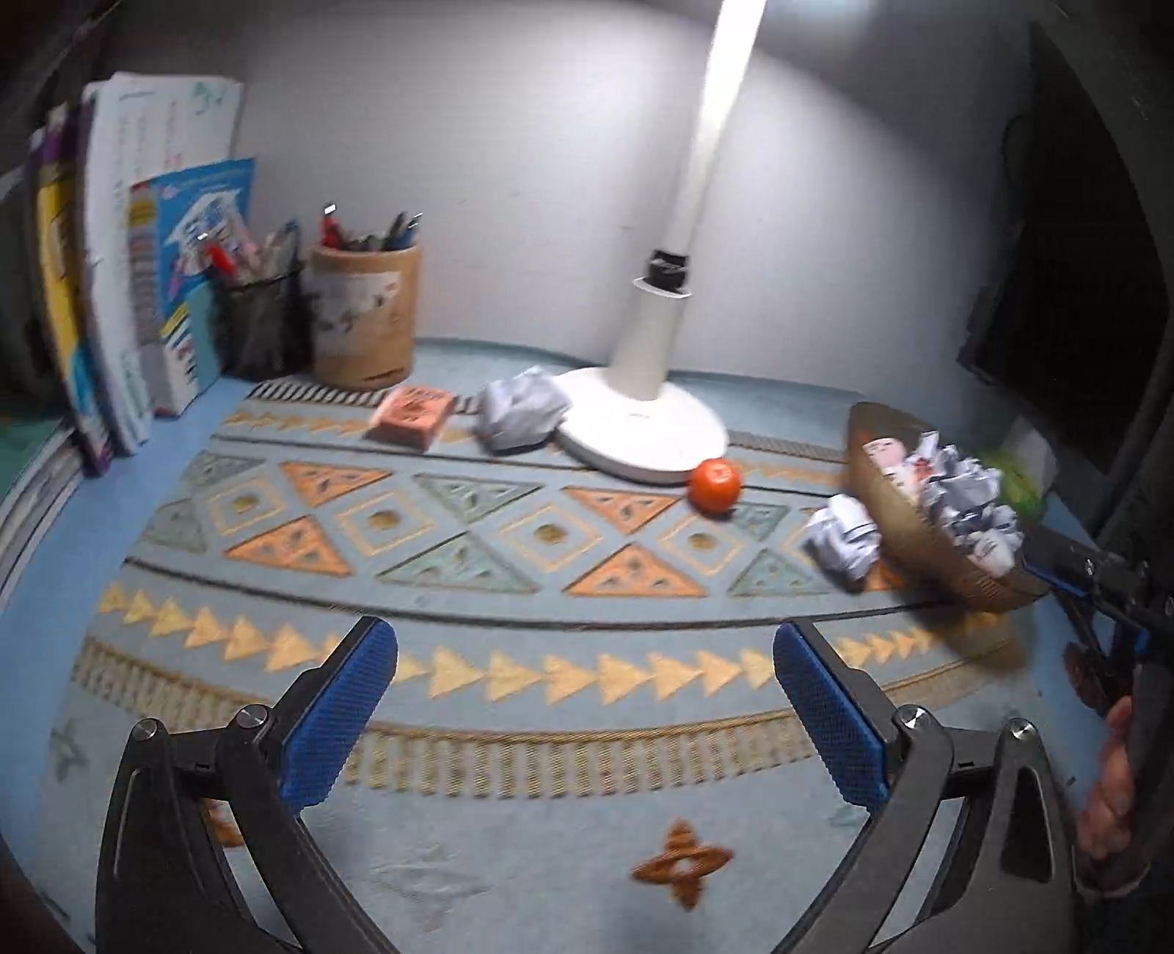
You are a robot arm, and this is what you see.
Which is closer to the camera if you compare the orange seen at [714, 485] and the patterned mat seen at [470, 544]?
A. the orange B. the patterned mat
B
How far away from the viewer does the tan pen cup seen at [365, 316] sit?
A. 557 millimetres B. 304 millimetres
B
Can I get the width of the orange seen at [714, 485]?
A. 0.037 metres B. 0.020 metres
A
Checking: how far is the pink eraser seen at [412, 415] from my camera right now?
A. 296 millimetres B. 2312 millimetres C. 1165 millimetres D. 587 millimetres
A
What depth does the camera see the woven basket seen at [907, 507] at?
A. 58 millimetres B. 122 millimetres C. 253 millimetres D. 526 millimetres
C
